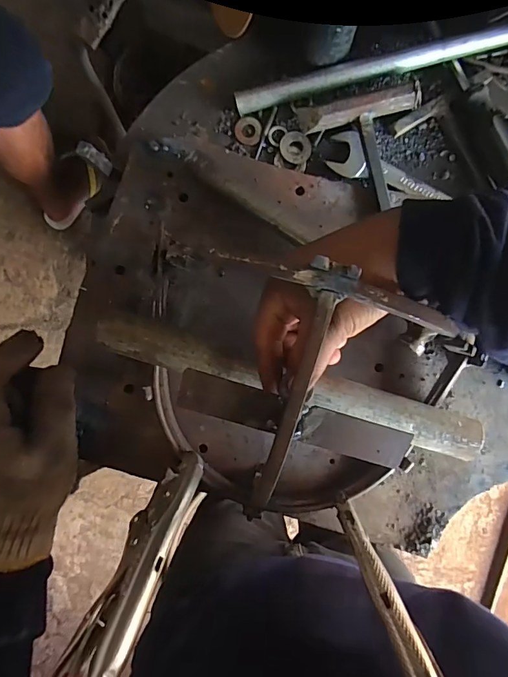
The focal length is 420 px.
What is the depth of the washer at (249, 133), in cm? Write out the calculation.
Opposite edges: (248, 116), (248, 146)
Actual size ≈ 2.6 cm
Size in the image = 146 − 116 = 30 px
Distance from the camera = focal length × actual size / size in the image = 420 × 2.6 / 30 = 36.4 cm
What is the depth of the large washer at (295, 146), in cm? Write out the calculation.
Opposite edges: (295, 130), (295, 166)
Actual size ≈ 3.0 cm
Size in the image = 166 − 130 = 36 px
Distance from the camera = focal length × actual size / size in the image = 420 × 3.0 / 36 = 35.0 cm
